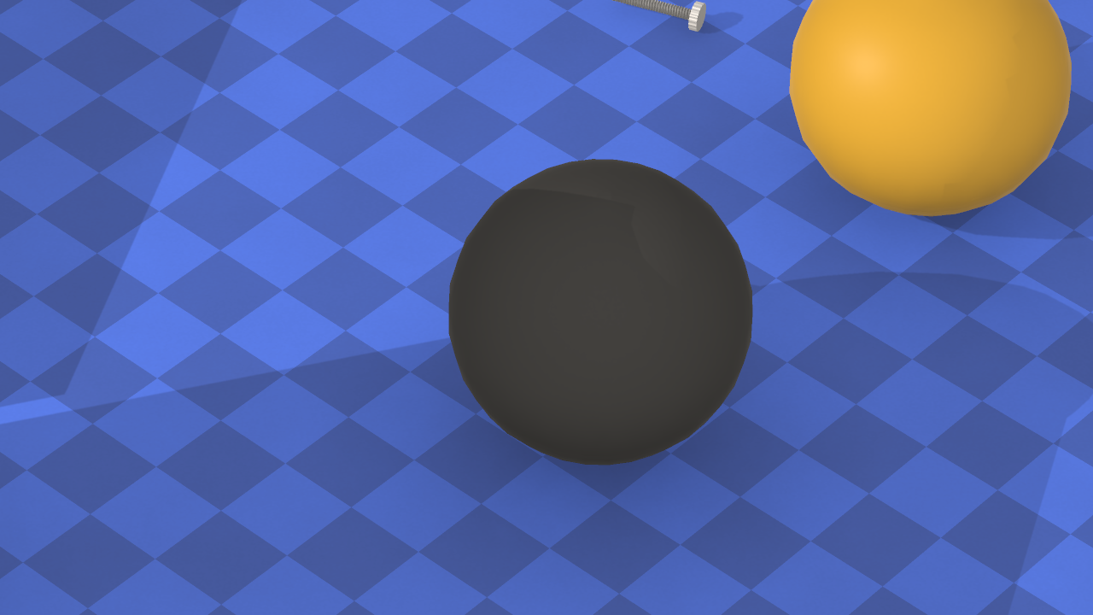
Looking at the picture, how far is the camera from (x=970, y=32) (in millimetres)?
1073

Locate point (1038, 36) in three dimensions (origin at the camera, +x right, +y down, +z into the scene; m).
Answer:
(0.112, -0.062, 1.082)

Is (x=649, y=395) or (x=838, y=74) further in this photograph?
(x=838, y=74)

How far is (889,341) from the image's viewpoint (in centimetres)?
108.0

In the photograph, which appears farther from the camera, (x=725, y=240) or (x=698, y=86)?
(x=698, y=86)

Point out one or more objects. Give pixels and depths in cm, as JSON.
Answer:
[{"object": "bolt", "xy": [675, 10], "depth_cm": 116.1}]

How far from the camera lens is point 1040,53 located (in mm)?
1080

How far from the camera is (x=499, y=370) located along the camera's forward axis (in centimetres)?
101.5

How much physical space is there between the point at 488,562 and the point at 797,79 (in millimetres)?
145

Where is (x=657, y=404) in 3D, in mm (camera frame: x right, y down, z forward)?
(24, 21, 1013)

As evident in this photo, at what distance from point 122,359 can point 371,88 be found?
0.110 m

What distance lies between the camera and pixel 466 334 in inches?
40.21

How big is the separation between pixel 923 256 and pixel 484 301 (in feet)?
0.438

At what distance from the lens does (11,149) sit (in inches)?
44.31

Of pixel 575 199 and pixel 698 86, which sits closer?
pixel 575 199

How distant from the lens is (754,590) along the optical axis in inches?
40.22

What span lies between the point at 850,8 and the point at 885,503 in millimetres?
119

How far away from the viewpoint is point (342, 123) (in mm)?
1134
